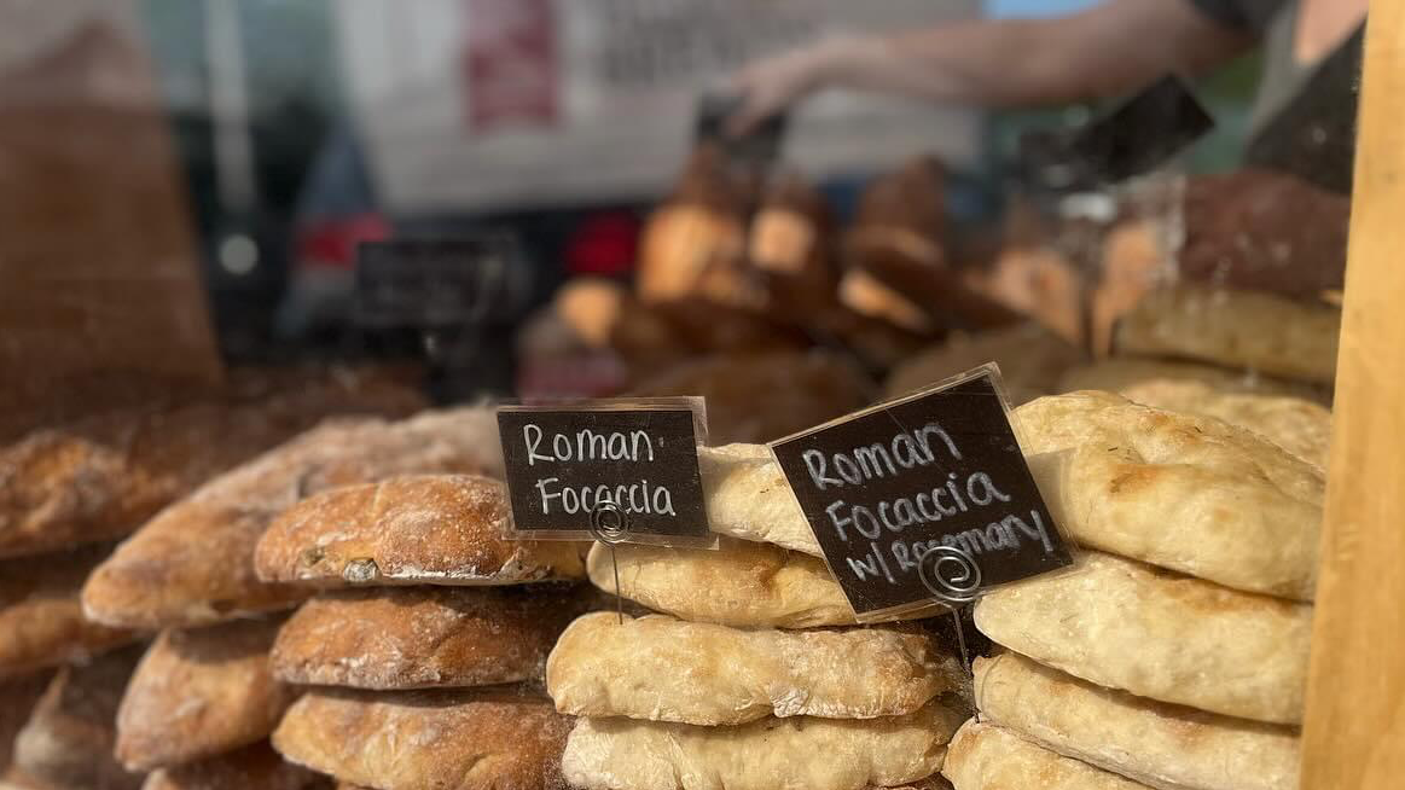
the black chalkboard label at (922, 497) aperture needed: 111 mm
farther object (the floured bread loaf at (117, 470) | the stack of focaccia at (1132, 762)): the floured bread loaf
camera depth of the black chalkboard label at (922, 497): 700 mm
